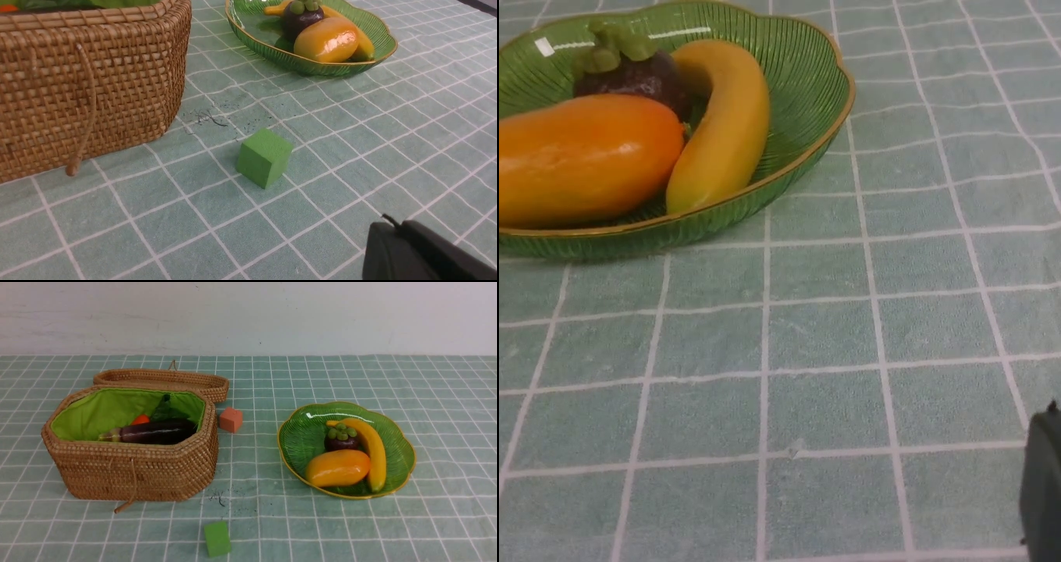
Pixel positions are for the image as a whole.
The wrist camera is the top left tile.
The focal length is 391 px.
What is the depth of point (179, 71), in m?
0.360
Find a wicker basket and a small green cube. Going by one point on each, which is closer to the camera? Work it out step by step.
Wicker basket: at (49, 86), depth ≈ 27.7 cm
Small green cube: at (264, 157), depth ≈ 33.5 cm
Comparison: 27.7 < 33.5
Closer: wicker basket
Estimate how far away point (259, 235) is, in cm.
31.3
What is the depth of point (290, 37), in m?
0.560
